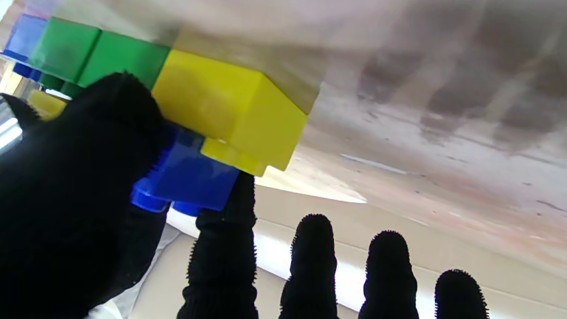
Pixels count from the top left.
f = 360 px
measured distance the yellow brick at x=231, y=102 to the blue brick at x=191, y=173 (cm): 2.3
measured distance the surface at x=184, y=20 to the surface at x=286, y=185 (cm): 51.3
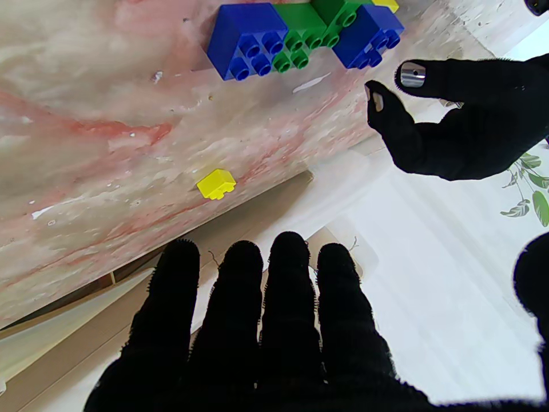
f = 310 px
measured distance the surface at x=200, y=169 to the surface at x=325, y=184 (cm): 40.0
measured distance the surface at x=109, y=94 to the surface at x=330, y=238 (cm): 52.3
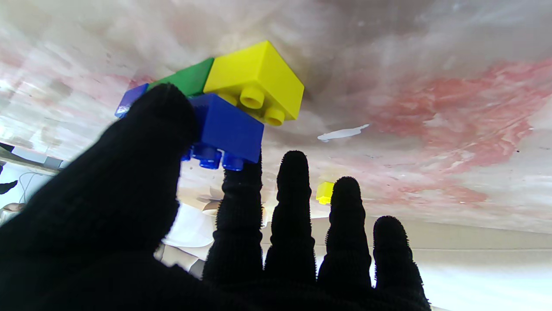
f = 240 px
measured distance the surface at x=6, y=38 to the small blue brick at x=225, y=127 (cm): 14.2
measured distance the surface at x=531, y=206 to the surface at x=92, y=55 (cm): 38.1
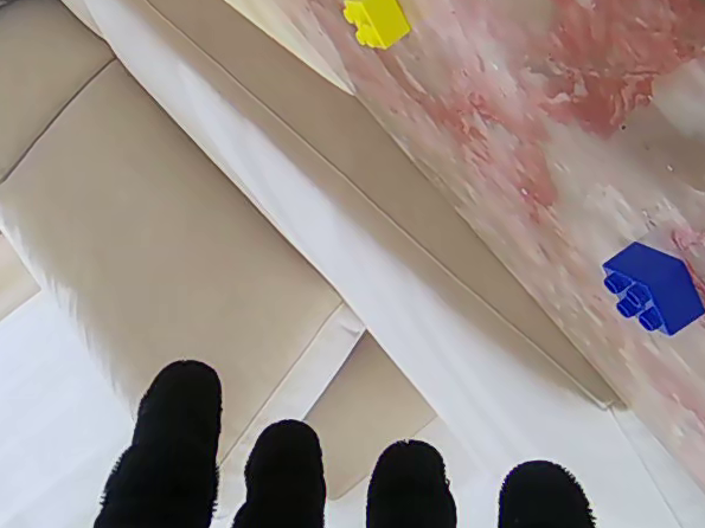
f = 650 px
measured distance the blue brick at x=652, y=288 to the yellow brick at x=377, y=14 (cm): 20.5
measured distance the surface at x=455, y=143 to the surface at x=353, y=450 (cm): 25.5
